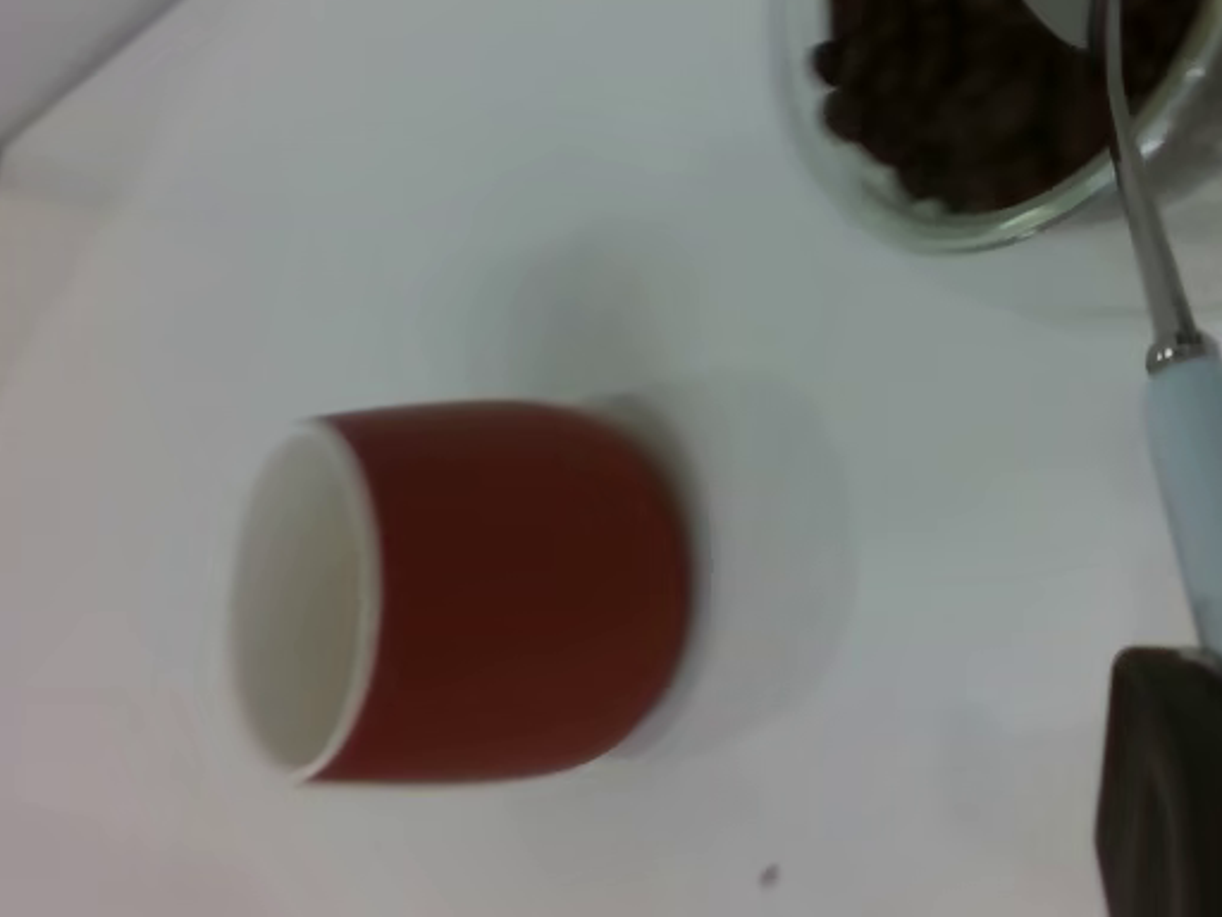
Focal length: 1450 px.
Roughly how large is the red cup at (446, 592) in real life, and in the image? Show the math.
Actual size ~ 11.1 cm
Edge pixels: (235, 592), (688, 592)
Size in pixels = 688 - 235 = 453 px
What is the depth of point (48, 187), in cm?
78.8
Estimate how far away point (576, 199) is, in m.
0.41
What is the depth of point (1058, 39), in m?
0.20
